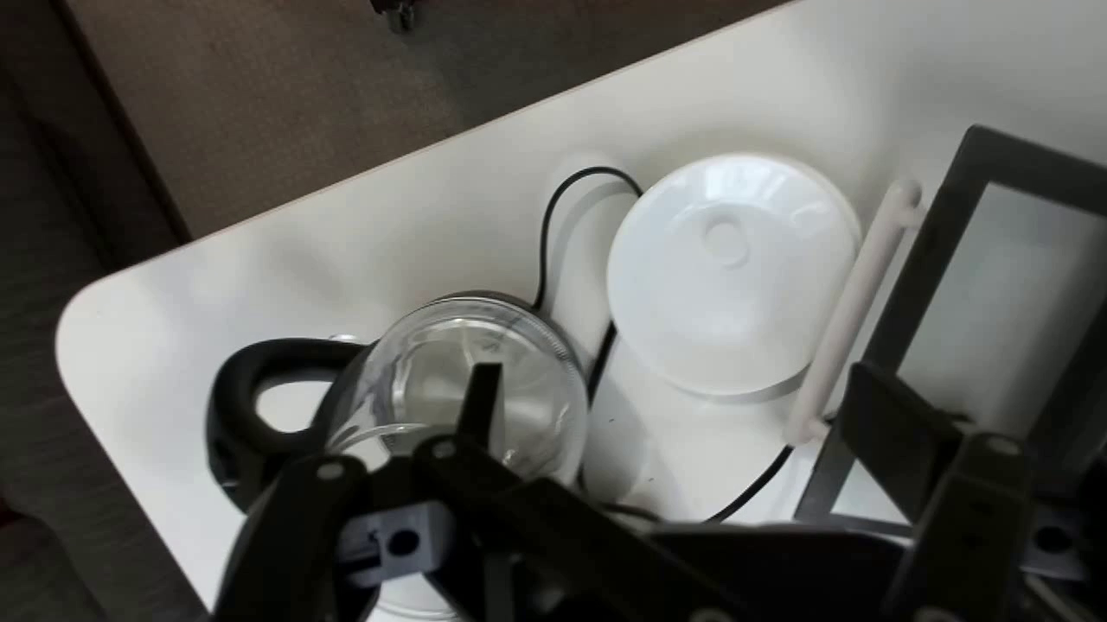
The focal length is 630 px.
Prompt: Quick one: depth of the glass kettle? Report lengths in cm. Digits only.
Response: 41.0

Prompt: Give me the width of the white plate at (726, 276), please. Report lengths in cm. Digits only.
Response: 16.1

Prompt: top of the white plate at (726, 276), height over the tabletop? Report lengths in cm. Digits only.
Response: 2.0

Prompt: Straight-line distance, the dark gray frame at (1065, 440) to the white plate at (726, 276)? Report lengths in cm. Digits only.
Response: 25.6

